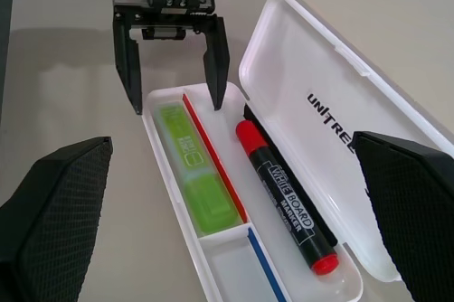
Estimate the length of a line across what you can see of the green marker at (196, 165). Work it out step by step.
True span ≈ 2.5 cm
Endpoints: (175, 175), (210, 160)
Span in pixels = √((210 − 175)² + (175 − 160)²) = 38 px
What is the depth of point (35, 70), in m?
0.336
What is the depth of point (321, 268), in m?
0.196
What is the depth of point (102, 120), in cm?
30.3
